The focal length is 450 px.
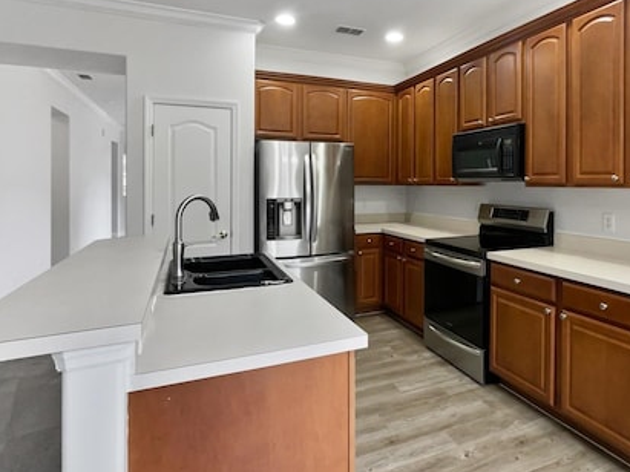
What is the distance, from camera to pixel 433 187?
15.0 feet

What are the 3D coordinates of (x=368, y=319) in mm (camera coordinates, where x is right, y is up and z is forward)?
(563, -839, 4483)

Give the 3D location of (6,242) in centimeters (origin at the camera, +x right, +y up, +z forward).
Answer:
(-283, -6, 465)

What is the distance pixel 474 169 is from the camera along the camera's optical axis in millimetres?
3253

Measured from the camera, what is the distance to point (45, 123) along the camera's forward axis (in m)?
5.44

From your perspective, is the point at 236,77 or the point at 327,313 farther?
the point at 236,77

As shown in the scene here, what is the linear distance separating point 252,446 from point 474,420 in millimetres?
1714

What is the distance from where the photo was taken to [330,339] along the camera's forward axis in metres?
1.21

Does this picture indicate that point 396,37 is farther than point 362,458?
Yes

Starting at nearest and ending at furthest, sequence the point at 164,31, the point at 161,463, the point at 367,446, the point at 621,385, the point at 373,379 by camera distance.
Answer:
the point at 161,463, the point at 621,385, the point at 367,446, the point at 373,379, the point at 164,31

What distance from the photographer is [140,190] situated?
3786 millimetres

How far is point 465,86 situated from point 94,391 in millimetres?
3328

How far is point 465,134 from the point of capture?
3408mm

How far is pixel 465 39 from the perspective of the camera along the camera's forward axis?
12.8 ft

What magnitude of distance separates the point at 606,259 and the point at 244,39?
129 inches

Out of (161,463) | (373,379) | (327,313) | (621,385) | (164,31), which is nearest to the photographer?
(161,463)

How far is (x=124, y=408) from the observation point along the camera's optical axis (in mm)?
1039

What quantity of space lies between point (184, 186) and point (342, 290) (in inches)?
64.7

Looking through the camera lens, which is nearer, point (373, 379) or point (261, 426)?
point (261, 426)

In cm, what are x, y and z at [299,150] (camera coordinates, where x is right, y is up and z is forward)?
(-11, 75, 398)

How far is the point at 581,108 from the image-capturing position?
7.70 feet

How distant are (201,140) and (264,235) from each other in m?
0.94

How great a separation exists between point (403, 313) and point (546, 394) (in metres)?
1.85
